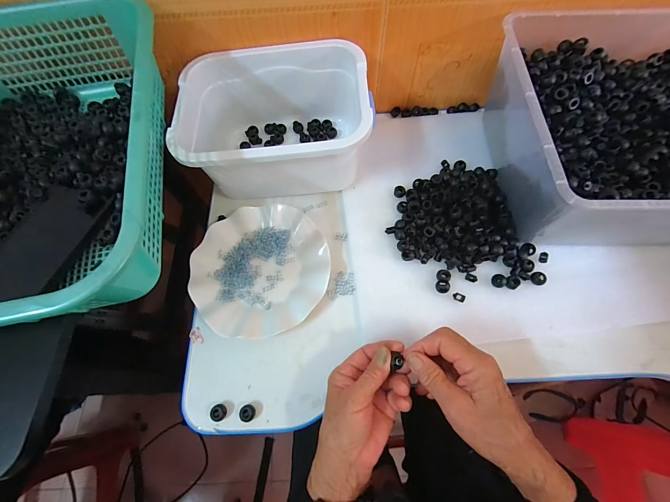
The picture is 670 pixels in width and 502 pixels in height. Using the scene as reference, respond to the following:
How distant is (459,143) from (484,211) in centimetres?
15.1

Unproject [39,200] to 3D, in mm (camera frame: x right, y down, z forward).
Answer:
(-330, -56, 337)

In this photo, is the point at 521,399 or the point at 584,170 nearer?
the point at 584,170

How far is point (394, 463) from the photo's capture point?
48.4cm

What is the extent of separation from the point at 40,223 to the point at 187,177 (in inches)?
11.54

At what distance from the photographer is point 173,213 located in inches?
22.75

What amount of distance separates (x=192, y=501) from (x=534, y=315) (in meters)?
1.08

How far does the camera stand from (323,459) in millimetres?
287

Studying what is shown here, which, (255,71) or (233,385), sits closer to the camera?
(233,385)

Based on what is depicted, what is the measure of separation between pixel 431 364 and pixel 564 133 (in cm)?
35.6

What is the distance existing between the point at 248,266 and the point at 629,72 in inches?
23.81

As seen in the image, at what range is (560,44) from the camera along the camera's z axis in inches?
16.50

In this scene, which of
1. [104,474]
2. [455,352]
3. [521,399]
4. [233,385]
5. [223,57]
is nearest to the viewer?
[455,352]

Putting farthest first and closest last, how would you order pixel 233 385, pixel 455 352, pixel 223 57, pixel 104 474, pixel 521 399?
pixel 521 399 → pixel 104 474 → pixel 223 57 → pixel 233 385 → pixel 455 352

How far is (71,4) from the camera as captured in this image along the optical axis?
1.155 ft

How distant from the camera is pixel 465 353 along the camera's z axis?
0.28 metres

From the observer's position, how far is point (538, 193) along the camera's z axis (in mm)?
339

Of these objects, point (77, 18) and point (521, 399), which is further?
point (521, 399)

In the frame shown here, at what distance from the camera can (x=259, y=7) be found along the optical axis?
15.10 inches

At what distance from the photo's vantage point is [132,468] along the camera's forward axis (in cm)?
85.8

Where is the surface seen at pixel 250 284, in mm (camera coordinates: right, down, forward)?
(-115, 46, 409)

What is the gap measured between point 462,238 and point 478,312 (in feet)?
0.31

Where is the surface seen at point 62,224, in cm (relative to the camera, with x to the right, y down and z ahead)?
(-30.2, -3.0, 33.4)
